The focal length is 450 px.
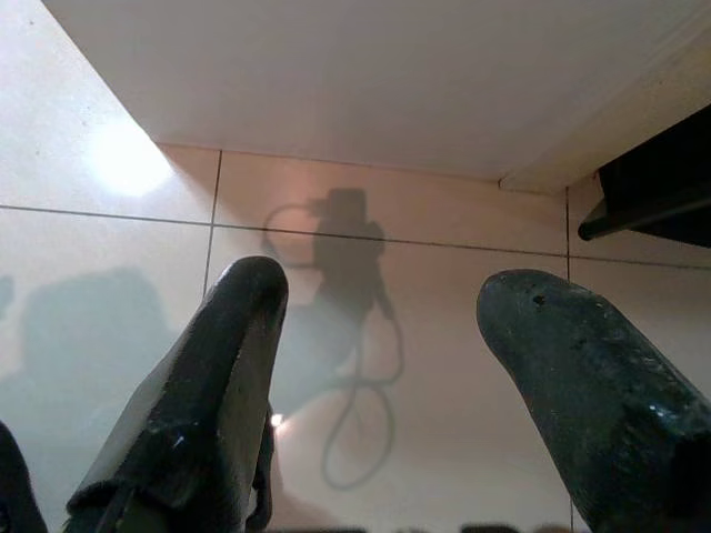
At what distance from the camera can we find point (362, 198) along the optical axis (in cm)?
70.6

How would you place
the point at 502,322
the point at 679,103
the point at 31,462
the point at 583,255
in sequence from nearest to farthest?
the point at 502,322 → the point at 679,103 → the point at 31,462 → the point at 583,255

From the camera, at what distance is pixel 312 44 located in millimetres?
427

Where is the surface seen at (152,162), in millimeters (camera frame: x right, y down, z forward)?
(-315, -151, 667)

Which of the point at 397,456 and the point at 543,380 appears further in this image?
the point at 397,456

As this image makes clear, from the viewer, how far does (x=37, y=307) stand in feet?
2.051

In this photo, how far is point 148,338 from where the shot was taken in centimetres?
63.9

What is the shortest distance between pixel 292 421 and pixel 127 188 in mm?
423

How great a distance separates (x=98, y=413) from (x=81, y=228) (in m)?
0.266

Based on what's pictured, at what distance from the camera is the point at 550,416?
8.0cm

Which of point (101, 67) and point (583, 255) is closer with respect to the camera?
point (101, 67)

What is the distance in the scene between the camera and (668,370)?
61mm

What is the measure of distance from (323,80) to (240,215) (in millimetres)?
270

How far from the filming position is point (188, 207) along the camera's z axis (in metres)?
0.666

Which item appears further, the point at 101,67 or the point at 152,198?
the point at 152,198

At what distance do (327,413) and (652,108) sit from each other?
1.854ft

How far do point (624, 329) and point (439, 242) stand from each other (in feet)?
2.148

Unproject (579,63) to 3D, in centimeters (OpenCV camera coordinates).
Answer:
(20.7, -19.1, 42.7)

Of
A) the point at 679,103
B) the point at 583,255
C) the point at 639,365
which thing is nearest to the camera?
the point at 639,365

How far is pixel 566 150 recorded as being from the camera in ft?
1.967

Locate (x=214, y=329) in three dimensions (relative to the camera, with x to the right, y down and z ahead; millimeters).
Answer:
(-23, 10, 70)

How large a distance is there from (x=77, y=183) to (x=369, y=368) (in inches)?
20.12

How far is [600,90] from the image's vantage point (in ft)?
1.531
